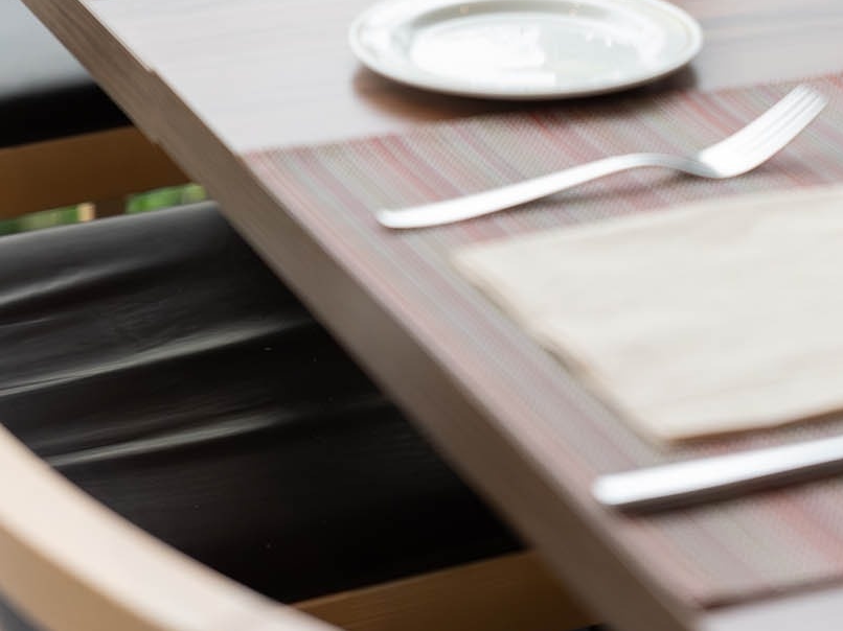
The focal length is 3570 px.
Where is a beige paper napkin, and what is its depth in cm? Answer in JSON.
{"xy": [777, 311], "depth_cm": 137.9}
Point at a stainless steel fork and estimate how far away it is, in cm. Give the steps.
Location: (584, 172)
Opposite edges: (381, 223), (820, 112)
Apparent size = √((820 − 381)² + (223 − 112)²) = 453 px
Real size ≈ 19.0 cm
Depth = focal length × real size / apparent size = 3570 × 19.0 / 453 = 149.7 cm
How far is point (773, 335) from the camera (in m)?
1.363
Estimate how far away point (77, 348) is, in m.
1.844
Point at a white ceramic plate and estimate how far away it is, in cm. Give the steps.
Location: (523, 41)
Opposite edges: (348, 41), (702, 38)
Apparent size = √((702 − 348)² + (41 − 38)²) = 354 px
Real size ≈ 16.0 cm
Depth = focal length × real size / apparent size = 3570 × 16.0 / 354 = 161.4 cm
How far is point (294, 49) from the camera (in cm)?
161.9
